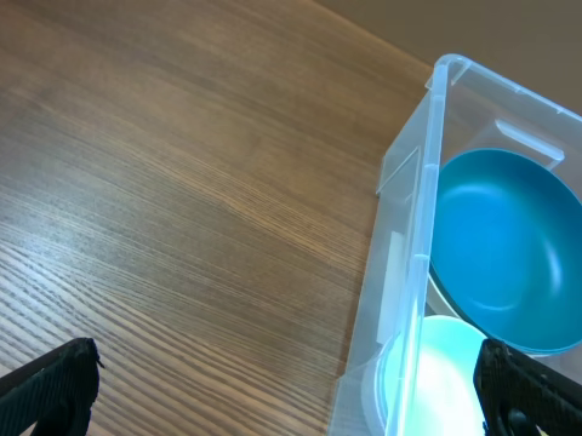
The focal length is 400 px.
Relative to the surface at x=444, y=184, the surface at x=574, y=69 is further back by 11.7 cm.
From the lens, the surface at x=543, y=235 is about 42.6 cm away.
The nearer to the camera, of the surface at x=405, y=102 and the surface at x=212, y=286, is the surface at x=212, y=286.
